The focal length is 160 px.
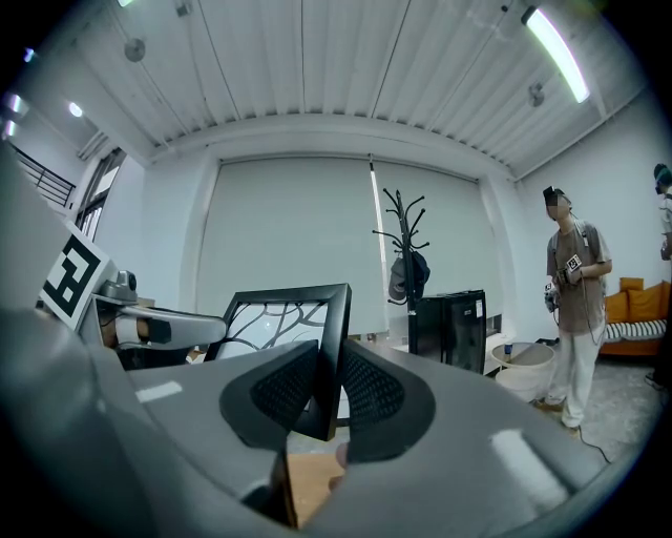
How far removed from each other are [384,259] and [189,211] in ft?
6.037

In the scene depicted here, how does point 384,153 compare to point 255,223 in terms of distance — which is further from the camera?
point 384,153

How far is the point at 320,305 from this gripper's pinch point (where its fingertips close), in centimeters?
3.0

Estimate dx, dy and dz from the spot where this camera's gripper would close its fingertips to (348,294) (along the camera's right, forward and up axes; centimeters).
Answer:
(2.1, 2.3, 2.5)

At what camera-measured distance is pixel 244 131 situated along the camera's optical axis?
3.989 ft

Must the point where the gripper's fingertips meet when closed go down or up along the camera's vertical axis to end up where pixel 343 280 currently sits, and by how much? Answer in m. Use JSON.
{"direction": "down", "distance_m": 0.103}

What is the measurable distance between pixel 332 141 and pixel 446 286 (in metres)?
1.878

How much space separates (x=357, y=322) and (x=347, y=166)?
5.025 feet

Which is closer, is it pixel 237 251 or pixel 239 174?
pixel 237 251

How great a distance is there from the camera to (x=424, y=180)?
1.573 m

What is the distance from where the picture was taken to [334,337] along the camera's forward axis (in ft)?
0.366

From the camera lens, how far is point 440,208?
1.514 m

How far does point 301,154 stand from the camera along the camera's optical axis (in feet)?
4.918

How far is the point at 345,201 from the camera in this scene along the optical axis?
144.8 centimetres

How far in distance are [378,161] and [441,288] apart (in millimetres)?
1505

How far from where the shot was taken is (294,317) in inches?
5.23

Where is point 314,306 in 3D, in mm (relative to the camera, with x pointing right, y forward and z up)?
(-15, 133, -39)

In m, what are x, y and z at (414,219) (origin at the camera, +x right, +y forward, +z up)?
(0.831, 1.456, 0.424)

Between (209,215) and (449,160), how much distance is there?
2.824m

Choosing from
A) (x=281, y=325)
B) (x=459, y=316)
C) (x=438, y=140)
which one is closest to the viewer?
(x=281, y=325)

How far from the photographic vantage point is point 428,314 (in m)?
0.829

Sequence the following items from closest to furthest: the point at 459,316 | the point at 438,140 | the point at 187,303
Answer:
1. the point at 459,316
2. the point at 187,303
3. the point at 438,140

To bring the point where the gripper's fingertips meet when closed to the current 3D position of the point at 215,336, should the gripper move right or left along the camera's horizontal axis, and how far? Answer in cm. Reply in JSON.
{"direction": "left", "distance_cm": 11.4}

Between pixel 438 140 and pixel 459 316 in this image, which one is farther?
pixel 438 140

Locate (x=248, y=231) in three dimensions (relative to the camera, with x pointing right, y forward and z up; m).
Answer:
(-0.754, 1.335, 0.269)

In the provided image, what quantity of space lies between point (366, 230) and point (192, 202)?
5.431ft

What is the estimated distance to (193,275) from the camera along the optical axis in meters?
1.175
